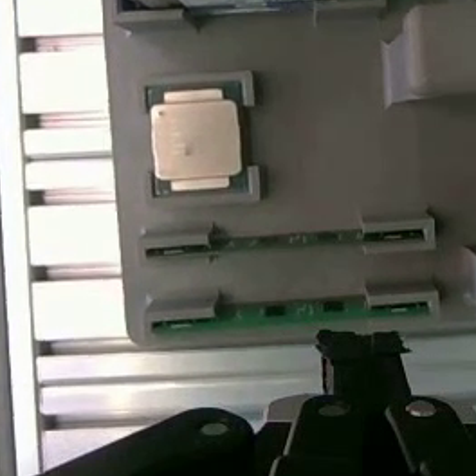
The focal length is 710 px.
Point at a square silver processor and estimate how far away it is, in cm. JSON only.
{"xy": [195, 128], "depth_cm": 35.0}
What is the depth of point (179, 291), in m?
0.37
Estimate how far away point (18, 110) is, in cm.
36.9
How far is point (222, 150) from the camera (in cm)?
35.1
